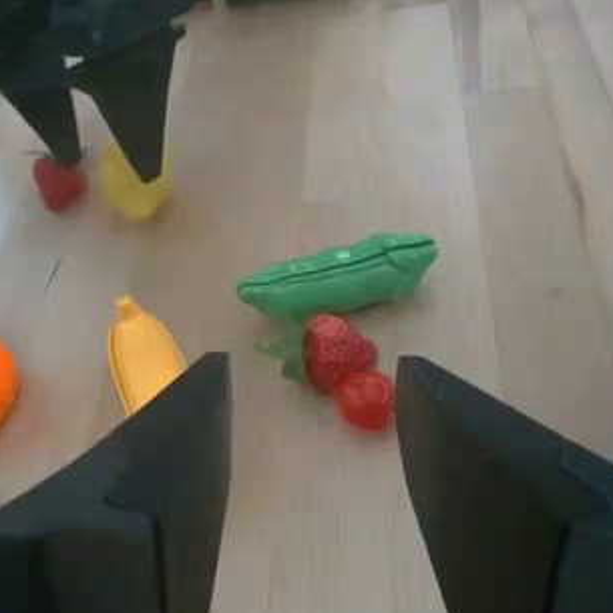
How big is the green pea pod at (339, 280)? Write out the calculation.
True size ≈ 8.9 cm
Edge pixels: (253, 306), (436, 252)
Size in pixels = √((436 − 253)² + (306 − 252)²) = 191 px
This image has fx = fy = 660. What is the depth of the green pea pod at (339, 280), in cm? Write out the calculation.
Depth = focal length × true size ÷ size in pixels = 660 × 8.9 ÷ 191 = 30.8 cm
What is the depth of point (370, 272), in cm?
30.3
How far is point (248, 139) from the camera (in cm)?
42.4
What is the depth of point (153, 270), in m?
0.371
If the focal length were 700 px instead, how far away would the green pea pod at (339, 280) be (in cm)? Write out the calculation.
Depth = focal length × true size ÷ size in pixels = 700 × 8.9 ÷ 191 = 32.6 cm
